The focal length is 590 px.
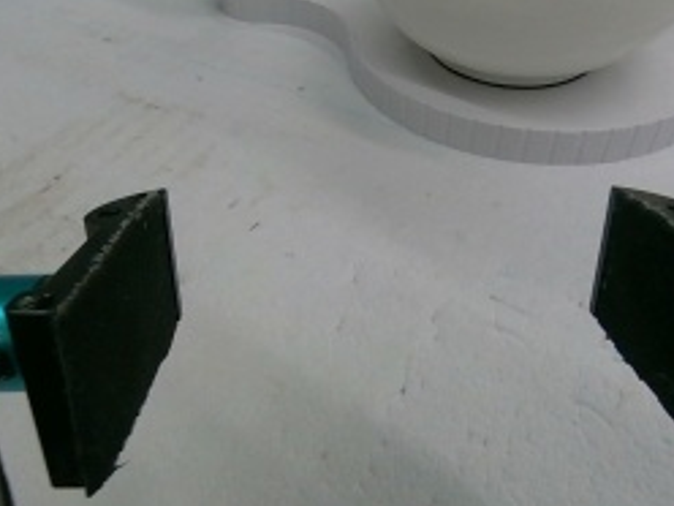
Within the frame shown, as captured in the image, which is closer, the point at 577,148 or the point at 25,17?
the point at 577,148

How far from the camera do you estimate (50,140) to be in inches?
9.67

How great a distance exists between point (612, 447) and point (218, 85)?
0.214 m

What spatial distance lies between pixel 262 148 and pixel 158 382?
0.107 metres

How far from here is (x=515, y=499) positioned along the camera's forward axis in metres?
0.137

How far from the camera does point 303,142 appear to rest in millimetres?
237

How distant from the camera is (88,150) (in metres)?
0.238

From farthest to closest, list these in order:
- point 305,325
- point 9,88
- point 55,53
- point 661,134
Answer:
point 55,53 > point 9,88 > point 661,134 > point 305,325

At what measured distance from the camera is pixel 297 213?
0.685ft

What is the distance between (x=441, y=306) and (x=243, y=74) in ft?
0.513

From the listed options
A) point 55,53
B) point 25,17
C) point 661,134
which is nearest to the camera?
point 661,134

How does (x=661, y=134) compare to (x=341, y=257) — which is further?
(x=661, y=134)

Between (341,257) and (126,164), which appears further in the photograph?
(126,164)

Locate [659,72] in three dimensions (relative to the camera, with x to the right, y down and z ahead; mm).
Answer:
(134, -75, 245)

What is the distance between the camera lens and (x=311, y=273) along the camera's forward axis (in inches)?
7.44

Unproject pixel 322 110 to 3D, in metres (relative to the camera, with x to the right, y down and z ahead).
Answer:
(-0.006, -0.061, 0.252)

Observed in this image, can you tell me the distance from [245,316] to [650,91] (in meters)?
0.183

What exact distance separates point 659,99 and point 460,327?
5.33 inches

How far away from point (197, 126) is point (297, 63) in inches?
2.44

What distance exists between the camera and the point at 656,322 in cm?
8.9

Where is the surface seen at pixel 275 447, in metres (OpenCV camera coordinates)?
(-0.015, 0.049, 0.149)

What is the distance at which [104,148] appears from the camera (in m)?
0.240

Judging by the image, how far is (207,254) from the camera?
0.196 metres
